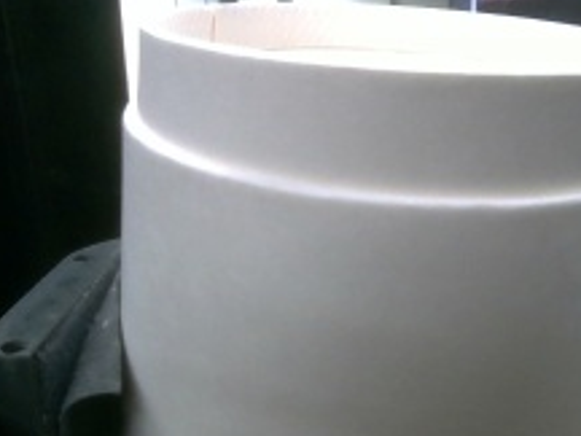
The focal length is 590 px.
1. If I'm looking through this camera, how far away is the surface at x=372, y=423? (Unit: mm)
56 millimeters.
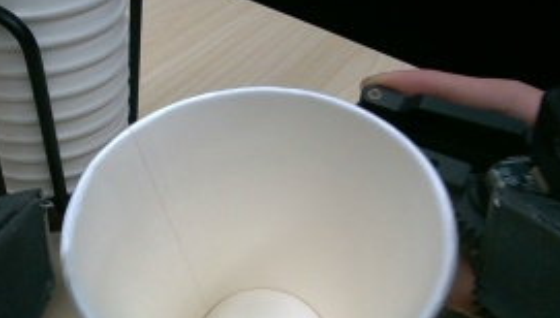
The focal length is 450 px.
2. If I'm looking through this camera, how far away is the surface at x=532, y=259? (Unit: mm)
77 millimeters.
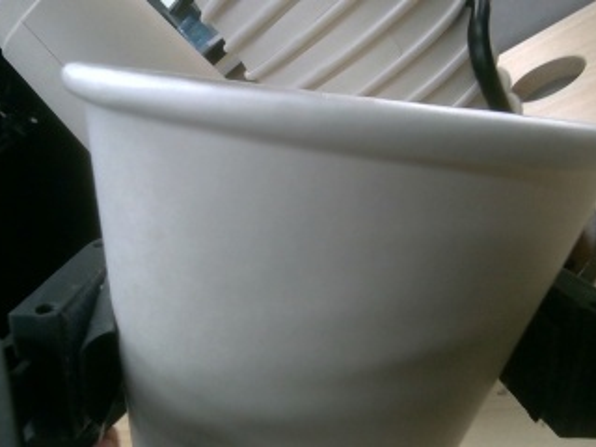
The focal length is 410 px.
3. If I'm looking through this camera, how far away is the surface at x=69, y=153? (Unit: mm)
1377 millimeters.
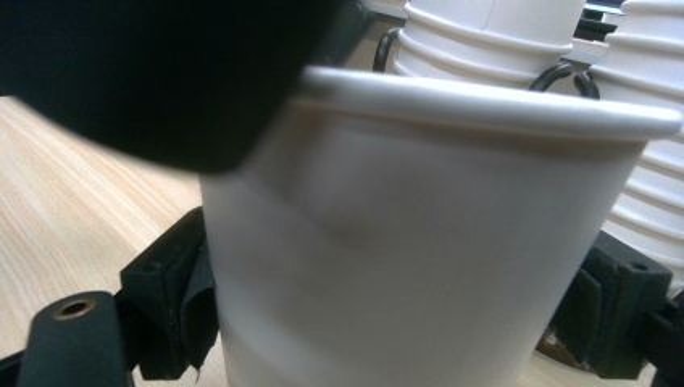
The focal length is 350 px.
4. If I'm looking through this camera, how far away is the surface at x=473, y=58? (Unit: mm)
157 millimeters.
